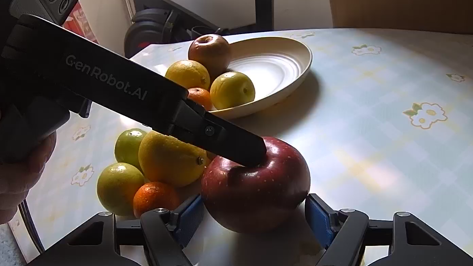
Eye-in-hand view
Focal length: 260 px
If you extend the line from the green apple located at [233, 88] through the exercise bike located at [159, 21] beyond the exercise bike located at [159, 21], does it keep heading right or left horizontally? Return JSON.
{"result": "left"}

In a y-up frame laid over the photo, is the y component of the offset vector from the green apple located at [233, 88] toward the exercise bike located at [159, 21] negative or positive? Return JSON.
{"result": "positive"}

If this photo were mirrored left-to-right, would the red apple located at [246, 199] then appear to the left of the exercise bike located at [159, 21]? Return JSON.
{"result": "yes"}

